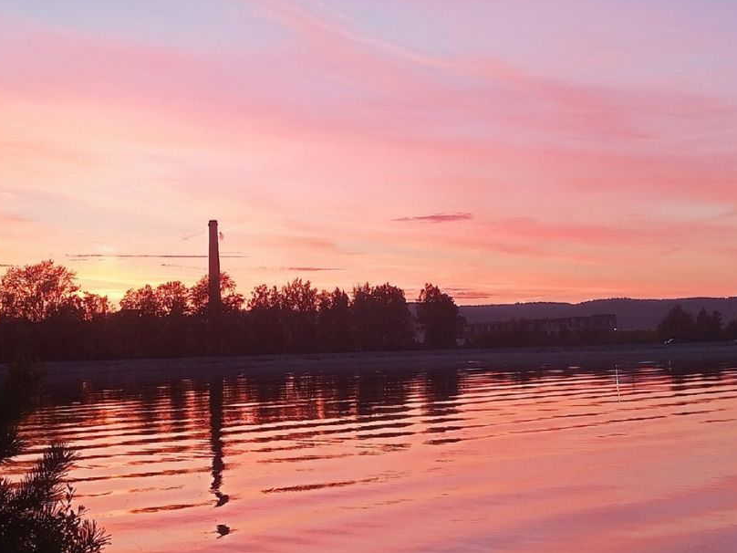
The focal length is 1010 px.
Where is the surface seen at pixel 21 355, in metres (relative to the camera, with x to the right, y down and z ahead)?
(-2.94, 0.67, 8.54)

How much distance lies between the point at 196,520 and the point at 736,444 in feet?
50.2

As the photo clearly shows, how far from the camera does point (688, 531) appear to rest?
1644 centimetres

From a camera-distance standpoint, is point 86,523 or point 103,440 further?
point 103,440

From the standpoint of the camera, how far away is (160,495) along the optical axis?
20.9m

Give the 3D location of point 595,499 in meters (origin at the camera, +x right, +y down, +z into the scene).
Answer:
(4.35, 4.28, 19.36)

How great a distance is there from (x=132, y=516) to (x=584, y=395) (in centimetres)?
3259

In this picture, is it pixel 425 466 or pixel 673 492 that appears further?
pixel 425 466

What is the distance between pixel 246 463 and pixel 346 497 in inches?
248

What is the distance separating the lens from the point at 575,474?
22458mm

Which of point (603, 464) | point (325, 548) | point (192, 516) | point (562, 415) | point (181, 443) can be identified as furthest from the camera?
point (562, 415)

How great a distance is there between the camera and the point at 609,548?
50.6 ft

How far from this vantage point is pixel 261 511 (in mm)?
19012

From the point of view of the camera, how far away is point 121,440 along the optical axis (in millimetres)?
32226

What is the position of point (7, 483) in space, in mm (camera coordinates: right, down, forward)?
(-3180, 1822, 8881)

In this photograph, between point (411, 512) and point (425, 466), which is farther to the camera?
point (425, 466)

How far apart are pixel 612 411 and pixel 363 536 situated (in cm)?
2384

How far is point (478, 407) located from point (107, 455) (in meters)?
18.5

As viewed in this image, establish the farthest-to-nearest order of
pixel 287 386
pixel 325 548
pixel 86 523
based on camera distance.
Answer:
pixel 287 386 → pixel 325 548 → pixel 86 523

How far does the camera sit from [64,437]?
3331 cm

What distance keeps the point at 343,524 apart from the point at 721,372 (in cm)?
5575

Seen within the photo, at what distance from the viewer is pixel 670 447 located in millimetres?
26611

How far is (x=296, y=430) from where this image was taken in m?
34.6
